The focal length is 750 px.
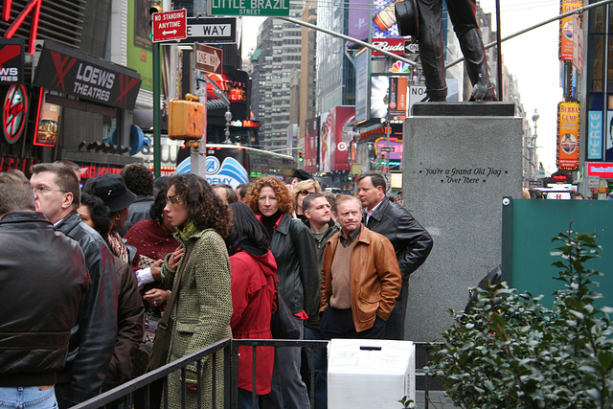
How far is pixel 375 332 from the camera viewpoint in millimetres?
6102

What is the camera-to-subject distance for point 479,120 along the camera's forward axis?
23.7ft

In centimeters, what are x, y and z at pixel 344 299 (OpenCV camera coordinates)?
(31, 79, 623)

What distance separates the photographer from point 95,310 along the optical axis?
4.08 metres

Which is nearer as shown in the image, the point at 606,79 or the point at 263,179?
the point at 263,179

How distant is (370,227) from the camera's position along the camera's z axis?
23.1ft

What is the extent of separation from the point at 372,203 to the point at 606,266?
276 cm

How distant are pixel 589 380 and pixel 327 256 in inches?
180

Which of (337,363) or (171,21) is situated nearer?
(337,363)

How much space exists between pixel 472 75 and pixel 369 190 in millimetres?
1799

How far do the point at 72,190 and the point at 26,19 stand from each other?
1880 cm

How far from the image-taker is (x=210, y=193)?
5008 mm

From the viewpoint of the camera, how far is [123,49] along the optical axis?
29406 mm

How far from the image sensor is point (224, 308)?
4660 mm

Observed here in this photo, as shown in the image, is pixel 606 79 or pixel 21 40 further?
pixel 606 79

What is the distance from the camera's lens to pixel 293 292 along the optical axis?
6.41m

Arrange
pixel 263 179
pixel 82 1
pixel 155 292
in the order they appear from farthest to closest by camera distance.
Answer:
pixel 82 1 → pixel 263 179 → pixel 155 292

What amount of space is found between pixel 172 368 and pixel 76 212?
158 cm

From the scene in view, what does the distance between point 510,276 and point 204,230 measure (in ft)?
6.77

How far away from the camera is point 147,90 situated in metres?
33.6

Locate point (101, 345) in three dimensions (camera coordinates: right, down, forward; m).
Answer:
(-1.10, 0.75, 4.03)

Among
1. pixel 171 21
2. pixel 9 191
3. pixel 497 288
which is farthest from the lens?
pixel 171 21

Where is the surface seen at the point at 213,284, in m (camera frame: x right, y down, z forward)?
(-0.58, 0.49, 4.67)
